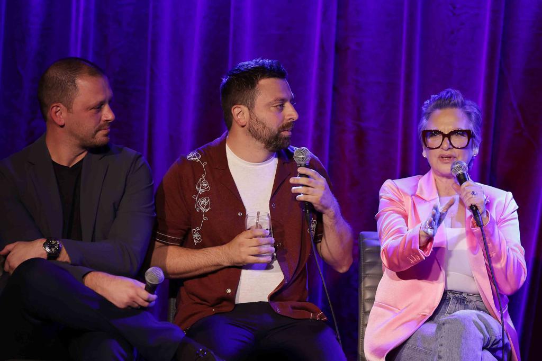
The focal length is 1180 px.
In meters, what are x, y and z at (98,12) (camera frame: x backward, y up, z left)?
(-7.24, 1.03, 1.06)

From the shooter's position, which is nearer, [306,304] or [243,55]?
[306,304]

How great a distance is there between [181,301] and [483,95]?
7.40 feet

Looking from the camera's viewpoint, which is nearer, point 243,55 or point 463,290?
point 463,290

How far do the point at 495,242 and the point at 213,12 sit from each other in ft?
8.82

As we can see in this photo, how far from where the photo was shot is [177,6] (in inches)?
282

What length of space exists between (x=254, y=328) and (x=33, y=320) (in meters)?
1.08

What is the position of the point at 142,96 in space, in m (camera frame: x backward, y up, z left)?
(-7.19, 0.51, 0.78)

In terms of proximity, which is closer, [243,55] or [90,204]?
[90,204]

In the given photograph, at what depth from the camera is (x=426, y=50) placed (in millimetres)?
6945

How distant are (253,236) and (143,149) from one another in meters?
2.30

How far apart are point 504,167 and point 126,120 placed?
229 cm

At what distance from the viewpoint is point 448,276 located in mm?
5531

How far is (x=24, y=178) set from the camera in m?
5.60

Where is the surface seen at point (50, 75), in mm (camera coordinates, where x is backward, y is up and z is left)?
(-5797, 514, 1086)

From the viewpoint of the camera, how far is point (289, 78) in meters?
7.02

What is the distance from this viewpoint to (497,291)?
4.75 metres

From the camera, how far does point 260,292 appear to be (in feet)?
18.5

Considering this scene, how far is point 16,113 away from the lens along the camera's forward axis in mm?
7266

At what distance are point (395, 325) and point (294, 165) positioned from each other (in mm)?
1123

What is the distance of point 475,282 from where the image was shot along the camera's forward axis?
5.46 metres
